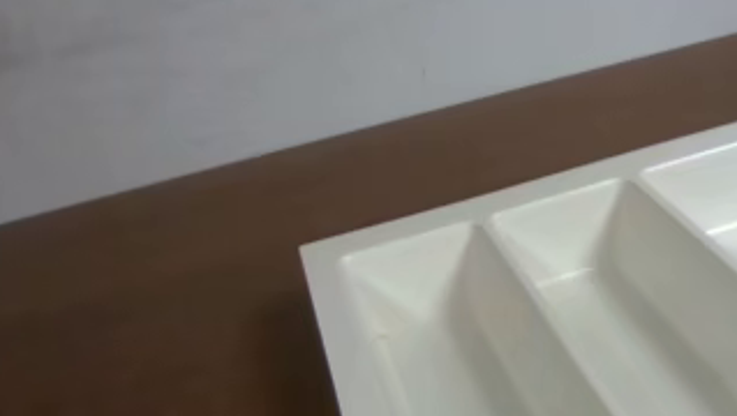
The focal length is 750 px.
Give the depth of the surface at (380,190) relative to the camera. Use cm. Just the number.
=> 52.7
What distance is the surface at (167,310) from the camera at, in cm? Just the number.
=> 45.1
I'm trying to figure out if the surface at (181,227) or the surface at (622,5) is closer to the camera. Which?
=> surface at (181,227)
what depth is the surface at (202,98) at
Use cm. Just the number.
=> 59.7
Give the depth of the surface at (336,5) relative to the camera. Use cm. Just the number.
=> 58.7
Tell me if the surface at (31,42) is beyond 30 centimetres from the camera.
=> yes
Estimate the real-world distance between the surface at (167,310) and the surface at (380,190). Use cm. Just the number.
=> 16.6
